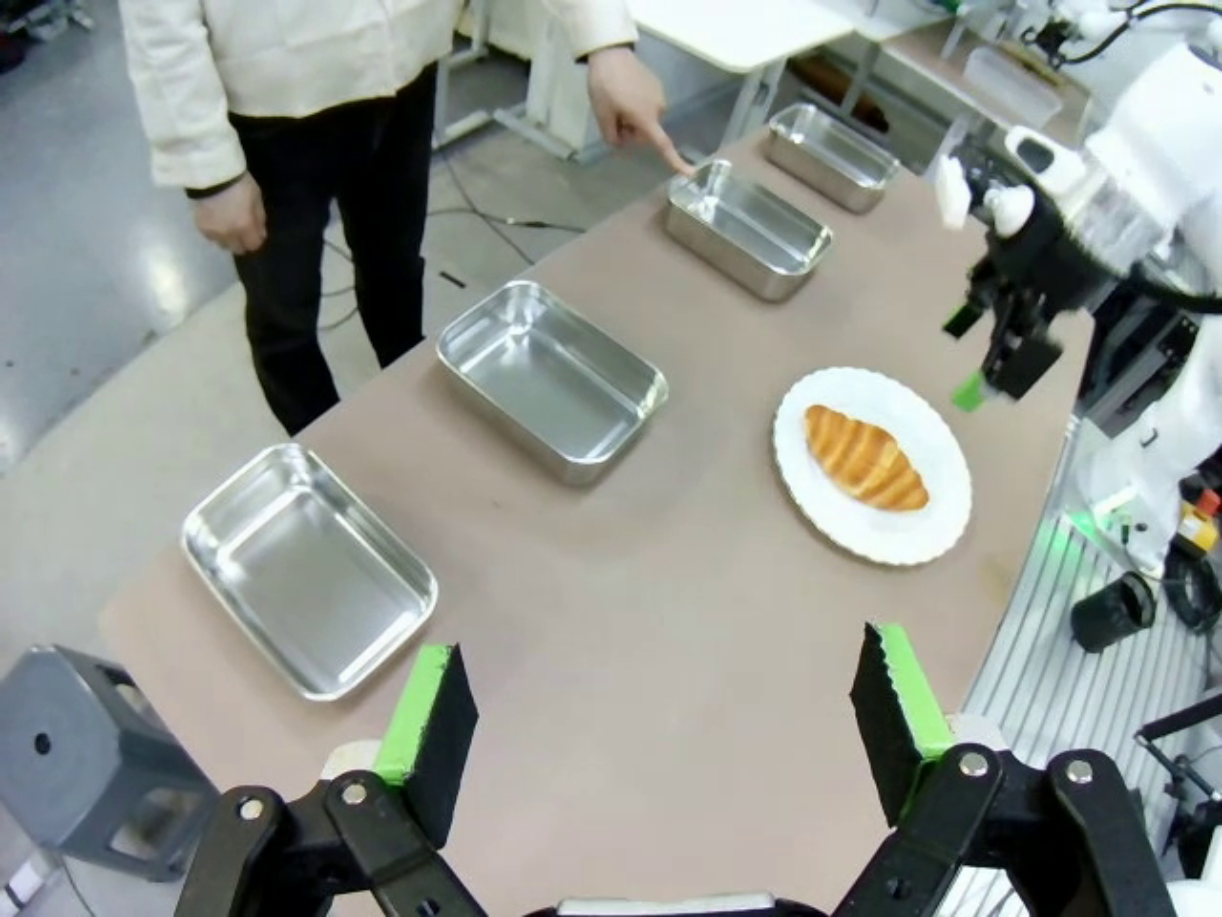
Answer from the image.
how long is the bread located at <863, 457> about 14.3 centimeters
Estimate how far the white plate located at <841, 526> lies from the bread located at <863, 457> in the physical scene. about 7.1 centimeters
